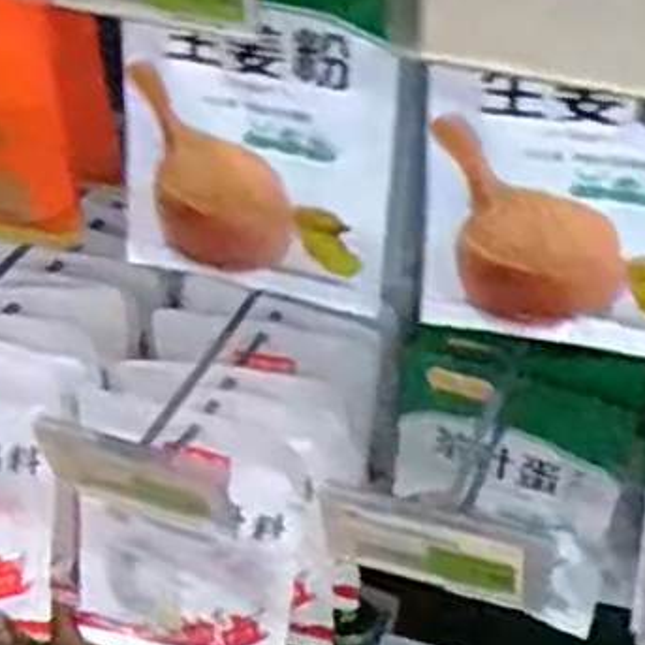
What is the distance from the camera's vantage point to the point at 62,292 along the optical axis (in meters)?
0.704

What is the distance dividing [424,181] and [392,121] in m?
0.031

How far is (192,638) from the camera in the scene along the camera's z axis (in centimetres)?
67.8

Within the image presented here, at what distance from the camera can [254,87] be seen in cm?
53.3

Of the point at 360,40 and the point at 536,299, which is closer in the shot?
the point at 360,40

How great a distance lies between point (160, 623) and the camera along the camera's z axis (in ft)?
2.285

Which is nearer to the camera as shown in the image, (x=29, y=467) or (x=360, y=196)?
(x=360, y=196)

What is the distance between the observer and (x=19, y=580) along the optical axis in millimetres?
690

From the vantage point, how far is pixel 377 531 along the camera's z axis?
1.761 ft

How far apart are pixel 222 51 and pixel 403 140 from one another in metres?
0.087

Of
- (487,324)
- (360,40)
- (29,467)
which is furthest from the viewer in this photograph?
(29,467)

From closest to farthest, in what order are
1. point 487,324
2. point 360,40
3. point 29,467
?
1. point 360,40
2. point 487,324
3. point 29,467

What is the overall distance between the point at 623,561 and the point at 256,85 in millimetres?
347

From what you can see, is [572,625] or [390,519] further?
[572,625]

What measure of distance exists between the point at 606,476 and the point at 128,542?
26.4 cm

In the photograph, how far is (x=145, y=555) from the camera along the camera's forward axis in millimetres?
683

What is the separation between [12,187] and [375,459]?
0.833 ft

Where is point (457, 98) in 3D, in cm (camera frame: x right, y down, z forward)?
(5.5, -9.1, 49.6)

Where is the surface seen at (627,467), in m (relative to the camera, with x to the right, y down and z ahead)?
(0.165, 0.079, 0.663)

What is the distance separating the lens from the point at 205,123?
1.824ft

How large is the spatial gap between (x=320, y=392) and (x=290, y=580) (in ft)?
0.355

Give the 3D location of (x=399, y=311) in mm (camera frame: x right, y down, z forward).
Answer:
(42, -6, 670)

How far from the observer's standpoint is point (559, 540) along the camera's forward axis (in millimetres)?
687
